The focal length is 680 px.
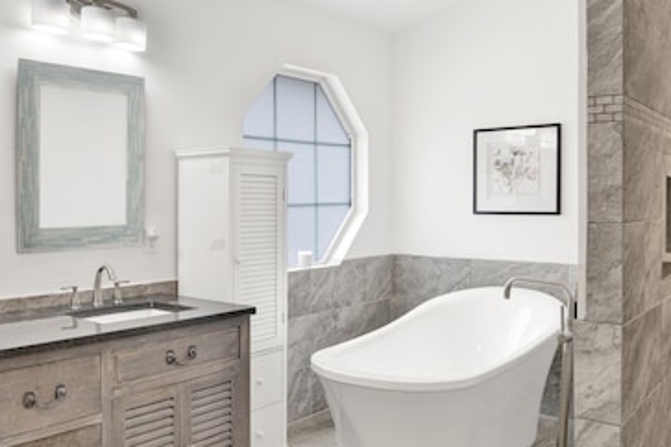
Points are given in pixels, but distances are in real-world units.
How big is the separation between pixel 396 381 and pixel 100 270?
135cm

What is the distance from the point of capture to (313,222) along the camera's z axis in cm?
457

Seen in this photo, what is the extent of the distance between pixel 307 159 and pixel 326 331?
3.71ft

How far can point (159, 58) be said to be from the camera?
3.24 meters

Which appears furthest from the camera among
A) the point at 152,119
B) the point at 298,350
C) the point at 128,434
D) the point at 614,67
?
the point at 298,350

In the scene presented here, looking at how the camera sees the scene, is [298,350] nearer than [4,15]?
No

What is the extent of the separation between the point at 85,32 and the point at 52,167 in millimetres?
604

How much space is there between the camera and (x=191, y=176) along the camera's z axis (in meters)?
3.29

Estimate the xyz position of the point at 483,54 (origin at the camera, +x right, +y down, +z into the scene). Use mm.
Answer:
(972, -1135, 4647)

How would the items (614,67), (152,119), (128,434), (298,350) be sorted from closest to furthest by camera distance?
(614,67) → (128,434) → (152,119) → (298,350)

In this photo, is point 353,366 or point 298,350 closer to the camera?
point 353,366

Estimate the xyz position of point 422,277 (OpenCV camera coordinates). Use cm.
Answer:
(60, 38, 491)

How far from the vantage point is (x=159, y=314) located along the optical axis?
2.85 metres

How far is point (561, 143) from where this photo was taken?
4.37 m

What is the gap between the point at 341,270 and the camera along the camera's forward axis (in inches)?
176

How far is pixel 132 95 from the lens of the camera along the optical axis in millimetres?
3092

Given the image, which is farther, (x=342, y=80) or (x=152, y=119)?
(x=342, y=80)

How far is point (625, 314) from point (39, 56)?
2.38 meters

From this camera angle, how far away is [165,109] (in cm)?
328

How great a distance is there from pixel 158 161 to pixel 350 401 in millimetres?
1450

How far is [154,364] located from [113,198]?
34.5 inches

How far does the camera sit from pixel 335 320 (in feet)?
14.6

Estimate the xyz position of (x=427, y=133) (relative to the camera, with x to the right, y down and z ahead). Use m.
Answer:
(0.64, -0.64, 4.90)
